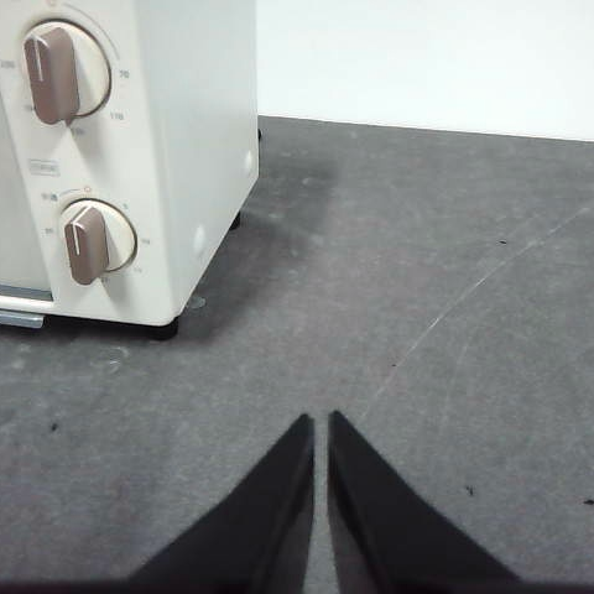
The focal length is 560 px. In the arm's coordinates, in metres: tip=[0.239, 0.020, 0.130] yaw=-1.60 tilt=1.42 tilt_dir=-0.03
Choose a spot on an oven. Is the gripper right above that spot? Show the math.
Oven: pixel (177, 135)
Where the gripper would land: below the picture
Error right in the picture ≈ -0.065 m
Error up in the picture ≈ 0.167 m
Picture right, in the arm's axes = (cos(yaw), sin(yaw)) = (cos(-1.60), sin(-1.60)) = (-0.029, -1.000)
Picture up, in the arm's axes = (-sin(yaw), cos(yaw)) = (1.000, -0.029)
Move = error right × picture right + error up × picture up = -0.065 × (-0.029, -1.000) + 0.167 × (1.000, -0.029) = (0.169, 0.060) m
New position = tip + move = (0.239, 0.020) + (0.169, 0.060) = (0.408, 0.080) m
Length of the move = √(0.169² + 0.060²) = 0.179 m
Lined up (within 0.02 m)? 0.179 ≥ 0.02, so no
